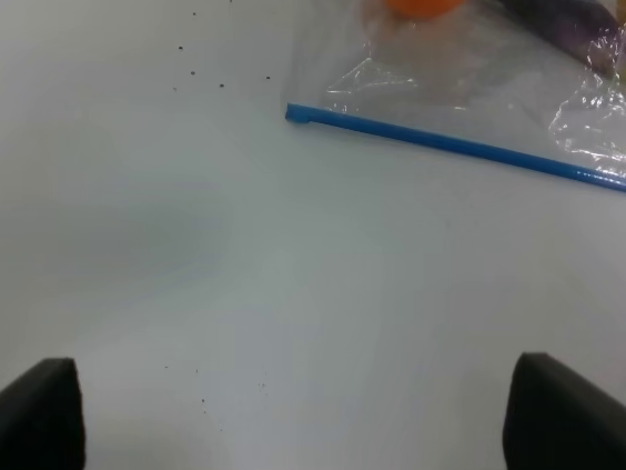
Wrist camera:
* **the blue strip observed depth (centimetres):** 44.9
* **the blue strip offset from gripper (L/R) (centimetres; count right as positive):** 1.3
